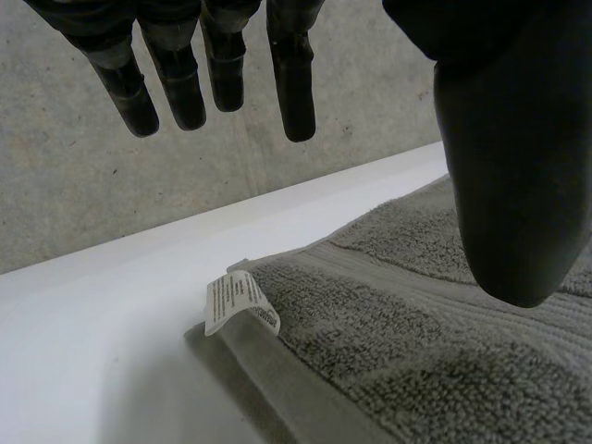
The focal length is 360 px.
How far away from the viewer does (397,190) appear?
508 millimetres

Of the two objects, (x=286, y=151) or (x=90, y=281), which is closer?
(x=90, y=281)

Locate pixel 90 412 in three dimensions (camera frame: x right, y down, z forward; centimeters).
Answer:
(-11.2, 10.2, 19.5)

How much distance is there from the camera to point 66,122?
0.508 metres

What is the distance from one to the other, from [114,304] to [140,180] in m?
0.288

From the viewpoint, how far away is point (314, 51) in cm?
65.1

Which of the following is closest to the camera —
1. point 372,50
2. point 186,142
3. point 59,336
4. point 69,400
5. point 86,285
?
point 69,400

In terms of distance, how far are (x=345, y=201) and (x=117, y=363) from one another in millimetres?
352

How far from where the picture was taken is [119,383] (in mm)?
215

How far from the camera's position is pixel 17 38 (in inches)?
18.44

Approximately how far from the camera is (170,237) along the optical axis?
1.664ft

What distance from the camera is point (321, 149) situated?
69.4 centimetres

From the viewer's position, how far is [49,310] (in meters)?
0.344

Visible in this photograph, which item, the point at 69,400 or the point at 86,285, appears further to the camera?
the point at 86,285

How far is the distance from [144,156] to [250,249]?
0.279 metres

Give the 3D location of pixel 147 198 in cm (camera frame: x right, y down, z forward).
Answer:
(-23.6, -4.2, 57.3)

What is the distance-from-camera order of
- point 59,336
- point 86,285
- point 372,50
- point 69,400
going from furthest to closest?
1. point 372,50
2. point 86,285
3. point 59,336
4. point 69,400

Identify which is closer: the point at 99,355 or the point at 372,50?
the point at 99,355

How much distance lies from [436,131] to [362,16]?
297 millimetres

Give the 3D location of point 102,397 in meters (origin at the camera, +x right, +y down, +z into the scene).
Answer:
(-0.111, 0.099, 0.206)

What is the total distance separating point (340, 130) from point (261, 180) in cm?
19.0

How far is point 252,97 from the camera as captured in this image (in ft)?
2.025

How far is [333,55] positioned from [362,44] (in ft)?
0.226
